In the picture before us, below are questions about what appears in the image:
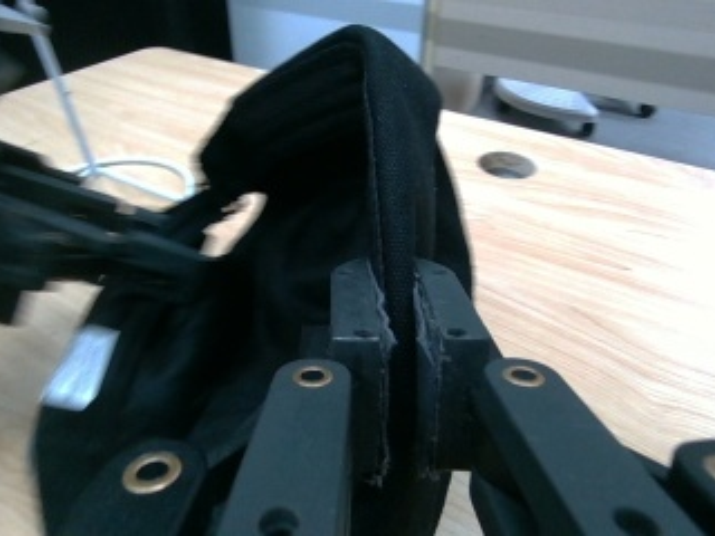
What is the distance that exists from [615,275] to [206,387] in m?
0.264

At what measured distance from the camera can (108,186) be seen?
15.25 inches

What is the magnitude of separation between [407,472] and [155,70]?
0.651 metres

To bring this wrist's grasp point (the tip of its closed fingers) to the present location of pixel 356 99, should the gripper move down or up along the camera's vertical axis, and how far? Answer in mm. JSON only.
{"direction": "up", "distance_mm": 58}

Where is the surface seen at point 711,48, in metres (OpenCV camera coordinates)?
(0.757, -0.471, 1.052)

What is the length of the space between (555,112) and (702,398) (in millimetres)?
1575

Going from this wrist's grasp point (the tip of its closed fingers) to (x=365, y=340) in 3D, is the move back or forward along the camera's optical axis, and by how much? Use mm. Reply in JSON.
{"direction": "back", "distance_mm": 38}

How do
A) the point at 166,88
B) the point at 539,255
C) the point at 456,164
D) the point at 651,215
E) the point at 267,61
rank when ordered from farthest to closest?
the point at 267,61 > the point at 166,88 > the point at 456,164 > the point at 651,215 > the point at 539,255

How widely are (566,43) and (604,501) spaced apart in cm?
137.7

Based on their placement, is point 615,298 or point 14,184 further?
point 615,298

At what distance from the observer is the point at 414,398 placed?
8.7cm

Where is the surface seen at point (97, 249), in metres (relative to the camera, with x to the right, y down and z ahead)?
(-0.089, -0.006, 0.162)

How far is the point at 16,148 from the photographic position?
0.199 m

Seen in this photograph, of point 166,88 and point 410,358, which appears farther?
point 166,88

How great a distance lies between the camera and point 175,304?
0.179 meters

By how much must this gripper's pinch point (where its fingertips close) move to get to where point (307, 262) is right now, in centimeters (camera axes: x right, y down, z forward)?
(-2.4, -1.1, 6.2)

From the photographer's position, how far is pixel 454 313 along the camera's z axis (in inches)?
3.21

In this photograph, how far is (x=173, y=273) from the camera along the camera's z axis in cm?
17.4

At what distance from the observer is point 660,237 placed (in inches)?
13.54

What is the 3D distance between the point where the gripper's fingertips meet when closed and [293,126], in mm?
74

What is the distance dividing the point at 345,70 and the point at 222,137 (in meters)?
0.058

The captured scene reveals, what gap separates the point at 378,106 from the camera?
103mm

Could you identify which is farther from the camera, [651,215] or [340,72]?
[651,215]

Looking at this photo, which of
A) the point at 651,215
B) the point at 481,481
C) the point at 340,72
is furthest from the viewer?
the point at 651,215

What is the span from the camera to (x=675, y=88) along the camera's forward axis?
44.49 inches

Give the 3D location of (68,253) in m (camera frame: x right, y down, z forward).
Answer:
(-0.096, -0.005, 0.158)

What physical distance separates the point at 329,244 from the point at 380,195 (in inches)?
2.97
